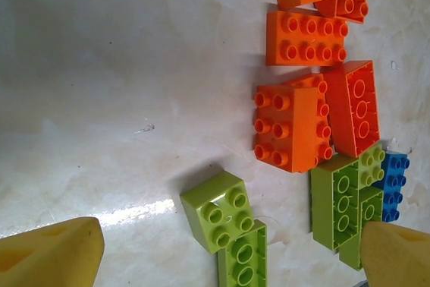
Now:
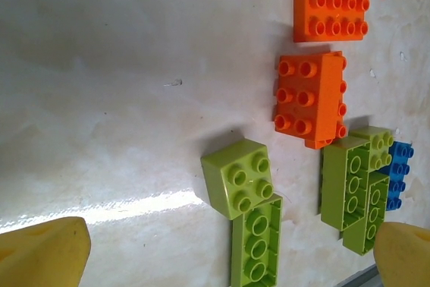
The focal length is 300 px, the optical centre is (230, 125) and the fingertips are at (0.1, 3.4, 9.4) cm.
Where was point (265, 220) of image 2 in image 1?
[250, 248]
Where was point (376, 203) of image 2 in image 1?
[370, 218]
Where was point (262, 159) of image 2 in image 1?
[239, 195]
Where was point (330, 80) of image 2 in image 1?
[303, 112]
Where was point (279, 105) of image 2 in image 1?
[258, 135]
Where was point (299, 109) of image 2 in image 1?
[276, 140]
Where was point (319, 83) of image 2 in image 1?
[292, 115]
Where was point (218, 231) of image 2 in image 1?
[204, 261]
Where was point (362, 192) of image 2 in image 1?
[353, 210]
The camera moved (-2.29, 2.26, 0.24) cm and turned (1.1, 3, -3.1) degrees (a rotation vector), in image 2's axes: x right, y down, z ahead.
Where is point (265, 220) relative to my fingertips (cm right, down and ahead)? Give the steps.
Match in image 1: (250, 248)
Lens distortion: small
With the camera's turn undone = (250, 248) rotated by (-1.1, -3, 3.1) degrees = (227, 255)
Disparity in x = 227 - 265 = -38 px
Pixels from centre = 227 - 230 = -3 px
Depth = (focal length * move right - pixels from centre * move ahead) / disparity = (300 * (-2.29) - (-3) * 0.24) / (-38) = (-687 - (-0.72)) / (-38) = -686.28 / (-38) = 18.1 cm
Right of the camera = (x - centre x) * depth / focal length = (265 - 230) * 18.1 / 300 = 2.1 cm
Down from the camera = (y - centre y) * depth / focal length = (220 - 125) * 18.1 / 300 = 5.7 cm
Offset = (right, down, depth) - fingertips = (2.1, 5.7, 18.1) - (0.1, 3.4, 9.4) = (2.0, 2.3, 8.7) cm
Would the fingertips close on that exact spot? no
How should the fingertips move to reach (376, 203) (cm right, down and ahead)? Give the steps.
Match in image 1: (370, 218)
Lens distortion: small
With the camera's turn undone = (370, 218) rotated by (-1.1, -3, 3.1) degrees = (347, 229)
Disparity in x = 347 - 376 = -29 px
Pixels from centre = 347 - 230 = 117 px
Depth = (focal length * move right - pixels from centre * move ahead) / disparity = (300 * (-2.29) - 117 * 0.24) / (-29) = (-687 - 28.08) / (-29) = -715.08 / (-29) = 24.7 cm
Right of the camera ≈ 12.2 cm
Down from the camera ≈ 6.5 cm
Offset = (right, down, depth) - fingertips = (12.2, 6.5, 24.7) - (0.1, 3.4, 9.4) = (12.1, 3.1, 15.3) cm
Would the fingertips close on that exact spot? no
